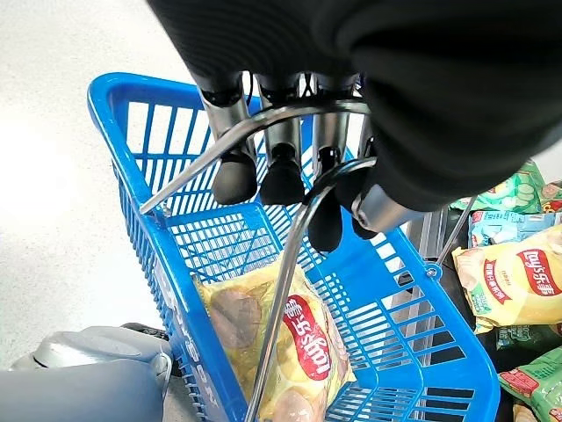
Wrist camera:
How far is the point at (252, 183) from me, looking through this camera, in inches? Answer: 4.8 inches
What is the depth value of the point at (241, 50), in inches? Answer: 2.8 inches
Looking at this photo, would you say the point at (192, 258) is nearer to the camera than the point at (174, 296)? Answer: no
Give the depth of the point at (213, 381) relative to the camera. Measure in inches. Answer: 6.9 inches
